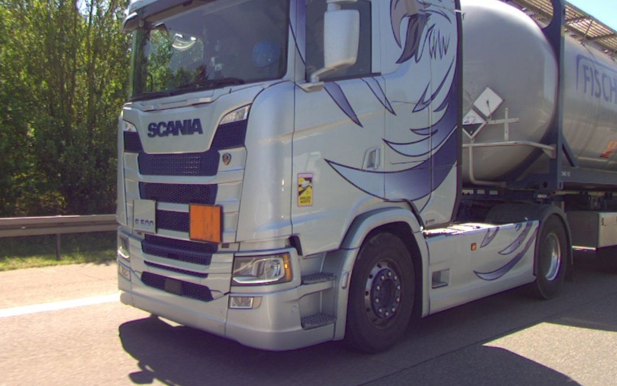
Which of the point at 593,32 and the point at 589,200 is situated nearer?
the point at 589,200

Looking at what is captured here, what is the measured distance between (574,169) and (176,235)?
18.6 feet

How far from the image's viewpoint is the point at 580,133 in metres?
8.88

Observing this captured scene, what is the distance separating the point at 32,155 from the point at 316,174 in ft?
32.9

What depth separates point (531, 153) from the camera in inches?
327

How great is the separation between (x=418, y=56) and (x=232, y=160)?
6.45 ft

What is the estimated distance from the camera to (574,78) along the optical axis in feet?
27.1

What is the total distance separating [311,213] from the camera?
460 cm

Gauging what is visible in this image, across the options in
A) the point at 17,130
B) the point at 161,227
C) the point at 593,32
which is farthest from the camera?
the point at 17,130

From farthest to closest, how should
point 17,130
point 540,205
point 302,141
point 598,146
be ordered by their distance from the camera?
point 17,130, point 598,146, point 540,205, point 302,141

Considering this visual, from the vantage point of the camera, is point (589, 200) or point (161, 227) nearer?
point (161, 227)

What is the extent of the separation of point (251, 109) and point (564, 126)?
5.01 m

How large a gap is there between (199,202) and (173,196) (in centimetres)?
47

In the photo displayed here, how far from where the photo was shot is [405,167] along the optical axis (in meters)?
5.40

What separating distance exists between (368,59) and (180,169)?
6.68 feet

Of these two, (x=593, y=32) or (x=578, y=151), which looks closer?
(x=578, y=151)

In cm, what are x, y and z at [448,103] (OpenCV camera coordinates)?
(134, -85, 595)

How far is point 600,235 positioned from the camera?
31.0 ft

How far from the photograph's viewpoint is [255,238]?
4.93 m

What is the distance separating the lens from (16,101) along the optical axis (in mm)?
11998

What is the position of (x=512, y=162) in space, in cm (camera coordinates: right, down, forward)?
(267, -40, 830)

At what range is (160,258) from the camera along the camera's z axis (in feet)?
19.5

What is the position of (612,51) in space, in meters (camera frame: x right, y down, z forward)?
(4.87, -2.23, 10.34)
